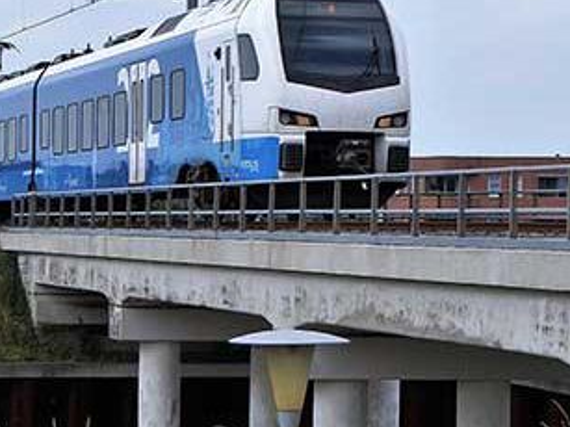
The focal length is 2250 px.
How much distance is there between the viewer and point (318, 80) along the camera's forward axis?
28599 millimetres

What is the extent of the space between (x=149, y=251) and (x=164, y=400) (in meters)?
2.97

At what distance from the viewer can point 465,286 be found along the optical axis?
19.0 meters

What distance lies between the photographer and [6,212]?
47444 millimetres

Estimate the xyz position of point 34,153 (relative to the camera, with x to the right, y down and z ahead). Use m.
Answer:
(-4.64, -1.12, 41.63)

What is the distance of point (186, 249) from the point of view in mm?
27040

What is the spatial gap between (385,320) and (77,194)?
14.1 m

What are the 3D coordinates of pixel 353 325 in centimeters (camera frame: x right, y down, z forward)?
(66, 108, 2174)

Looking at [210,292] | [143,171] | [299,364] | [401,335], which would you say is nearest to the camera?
[299,364]

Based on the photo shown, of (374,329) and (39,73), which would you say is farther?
(39,73)

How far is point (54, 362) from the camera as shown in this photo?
3526cm

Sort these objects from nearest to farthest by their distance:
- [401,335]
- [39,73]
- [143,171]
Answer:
[401,335]
[143,171]
[39,73]

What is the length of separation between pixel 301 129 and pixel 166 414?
5.16m

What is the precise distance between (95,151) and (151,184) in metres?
3.46

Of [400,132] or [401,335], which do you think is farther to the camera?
[400,132]

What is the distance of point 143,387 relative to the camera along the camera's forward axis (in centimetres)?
3145

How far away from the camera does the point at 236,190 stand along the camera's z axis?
2934 centimetres

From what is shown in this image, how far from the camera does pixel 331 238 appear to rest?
73.7ft

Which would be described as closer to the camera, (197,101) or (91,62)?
(197,101)

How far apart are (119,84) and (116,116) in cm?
55

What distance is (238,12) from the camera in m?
29.7

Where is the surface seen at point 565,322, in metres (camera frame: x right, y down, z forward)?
(2.10, 0.82, 16.97)

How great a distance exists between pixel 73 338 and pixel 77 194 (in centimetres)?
332
